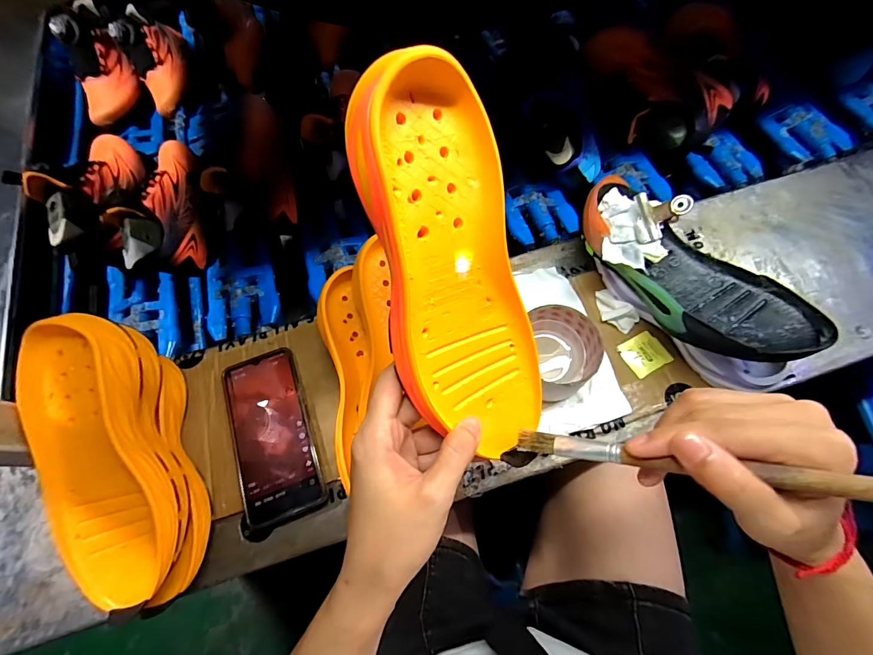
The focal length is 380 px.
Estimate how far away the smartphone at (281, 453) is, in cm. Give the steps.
Edge pixels: (246, 360), (288, 521)
Physical size across the view ≈ 16.9 cm
Apparent size = √((288 - 246)² + (521 - 360)²) = 166 px
Distance = focal length × physical size / apparent size = 380 × 16.9 / 166 = 38.7 cm
